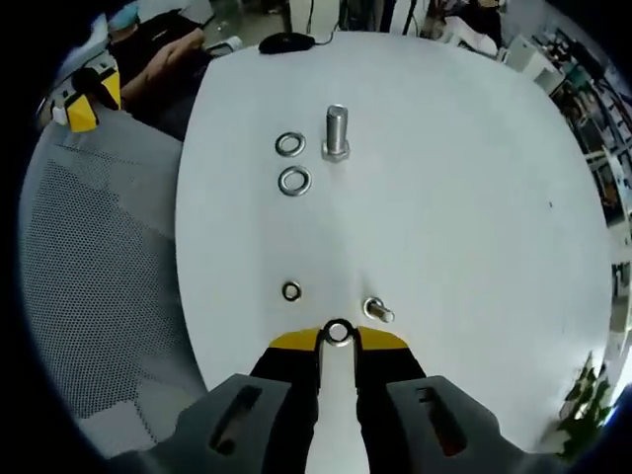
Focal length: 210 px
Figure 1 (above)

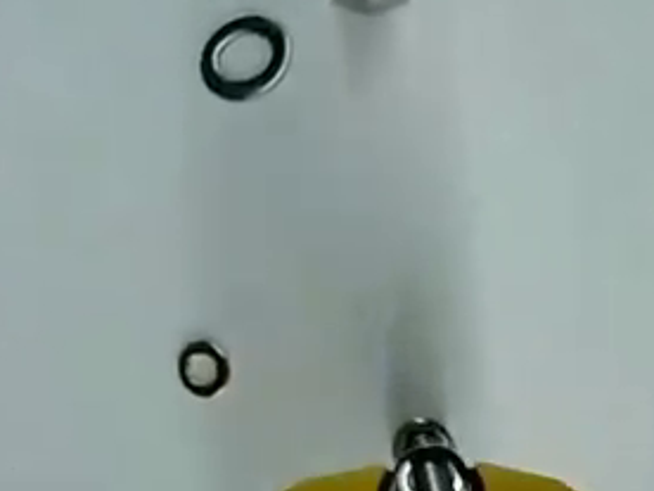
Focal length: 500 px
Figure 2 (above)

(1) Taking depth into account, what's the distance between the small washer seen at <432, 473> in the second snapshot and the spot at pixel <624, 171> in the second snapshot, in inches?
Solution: 5.1 in
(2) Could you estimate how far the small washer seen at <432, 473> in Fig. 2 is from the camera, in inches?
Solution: 4.5 in
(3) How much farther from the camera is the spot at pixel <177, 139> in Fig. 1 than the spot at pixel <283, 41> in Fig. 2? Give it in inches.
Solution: 2.0 in
